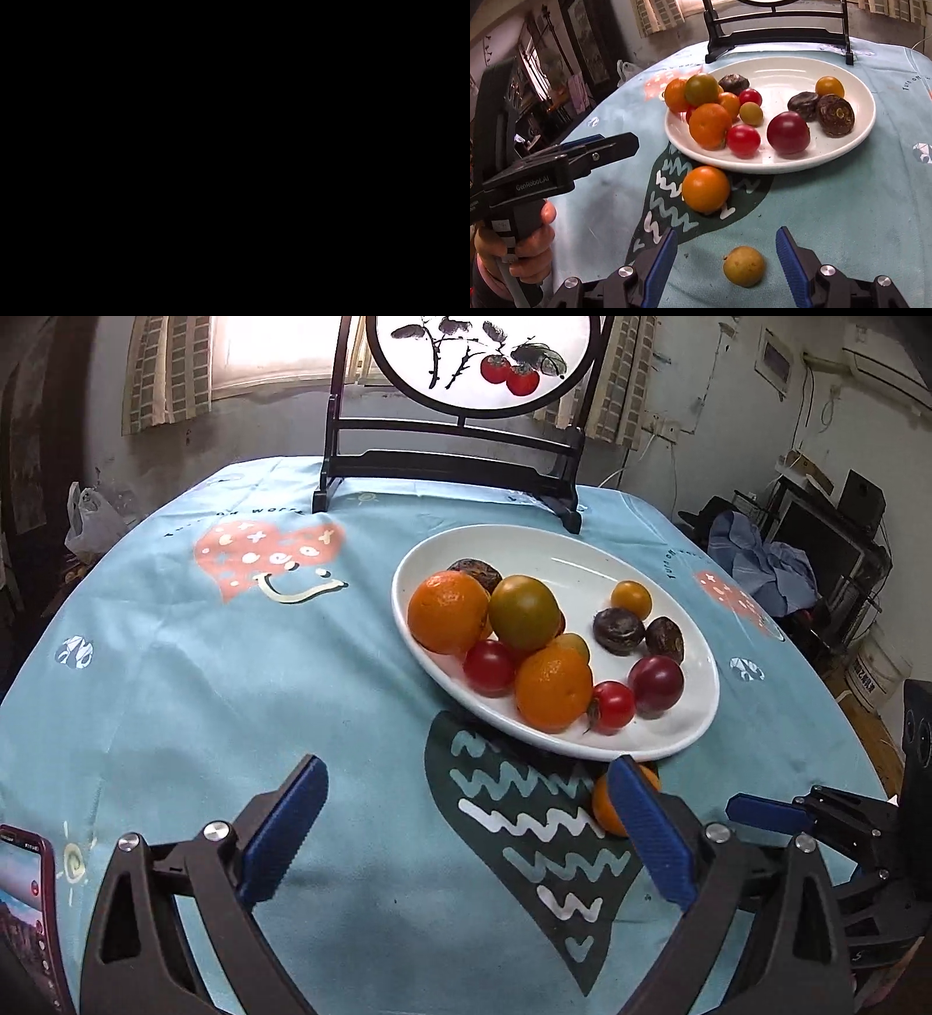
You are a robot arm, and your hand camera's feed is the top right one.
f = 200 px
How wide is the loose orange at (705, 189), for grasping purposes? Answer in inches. 1.5 inches
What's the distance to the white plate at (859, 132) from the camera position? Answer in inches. 6.0 inches
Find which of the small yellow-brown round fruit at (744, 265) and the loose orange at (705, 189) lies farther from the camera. the loose orange
